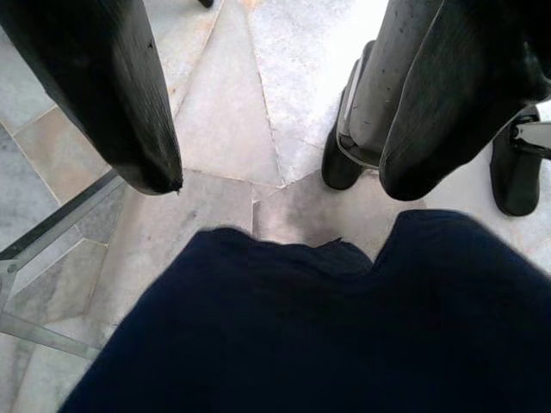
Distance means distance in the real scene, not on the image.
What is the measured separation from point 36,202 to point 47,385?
343 mm

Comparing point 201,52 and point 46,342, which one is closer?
point 46,342

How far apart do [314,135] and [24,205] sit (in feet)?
1.826

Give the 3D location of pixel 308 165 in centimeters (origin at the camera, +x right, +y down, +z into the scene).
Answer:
(5.9, -8.2, 59.7)

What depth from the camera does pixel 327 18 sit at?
23.76 inches

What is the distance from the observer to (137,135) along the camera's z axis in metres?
0.069

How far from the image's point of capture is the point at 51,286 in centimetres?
63.5

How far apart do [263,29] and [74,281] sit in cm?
57.5

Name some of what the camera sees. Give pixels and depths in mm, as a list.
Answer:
- floor tiles [232,111]: 608 mm

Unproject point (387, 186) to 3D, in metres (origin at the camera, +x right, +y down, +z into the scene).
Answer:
(0.035, -0.008, 0.105)

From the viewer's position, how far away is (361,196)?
0.588 m

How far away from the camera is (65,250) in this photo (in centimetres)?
63.2

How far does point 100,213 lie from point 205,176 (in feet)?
0.681

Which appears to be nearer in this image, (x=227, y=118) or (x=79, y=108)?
(x=79, y=108)

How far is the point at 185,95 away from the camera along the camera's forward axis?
614mm

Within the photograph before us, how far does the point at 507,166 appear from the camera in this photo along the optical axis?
55.9cm

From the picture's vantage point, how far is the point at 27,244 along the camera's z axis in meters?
0.408

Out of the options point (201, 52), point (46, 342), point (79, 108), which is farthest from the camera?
point (201, 52)
